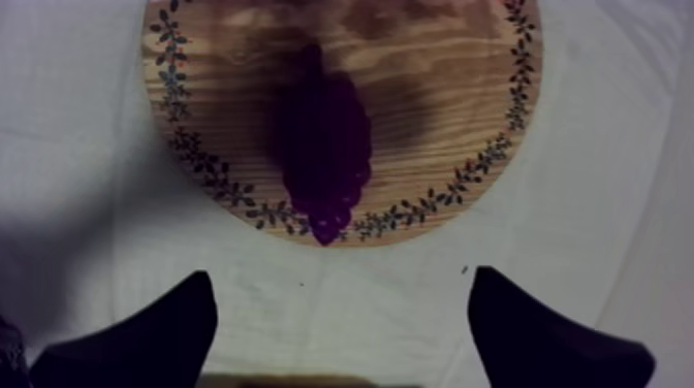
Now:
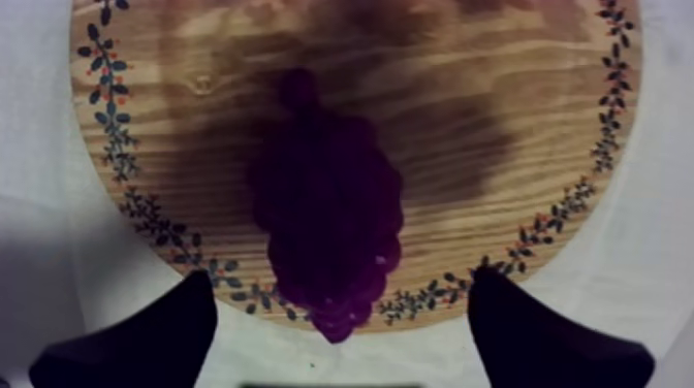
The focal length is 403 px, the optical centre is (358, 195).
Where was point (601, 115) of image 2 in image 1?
[511, 88]
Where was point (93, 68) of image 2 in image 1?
[161, 40]
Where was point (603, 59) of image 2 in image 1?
[511, 50]
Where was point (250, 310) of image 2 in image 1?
[259, 225]
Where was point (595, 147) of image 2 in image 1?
[508, 111]
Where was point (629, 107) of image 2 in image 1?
[534, 84]
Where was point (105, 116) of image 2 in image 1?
[167, 74]
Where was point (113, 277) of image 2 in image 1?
[148, 205]
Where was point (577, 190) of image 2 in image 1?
[497, 142]
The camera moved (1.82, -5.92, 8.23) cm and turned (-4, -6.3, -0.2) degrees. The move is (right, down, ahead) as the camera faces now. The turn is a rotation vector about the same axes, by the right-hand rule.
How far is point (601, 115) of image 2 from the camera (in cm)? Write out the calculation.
Same point in image 1: (511, 88)
Lens distortion: too large to triangulate
Depth ≈ 19.1 cm
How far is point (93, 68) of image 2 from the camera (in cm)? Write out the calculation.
Same point in image 1: (161, 40)
Lens distortion: too large to triangulate
Depth ≈ 14.8 cm
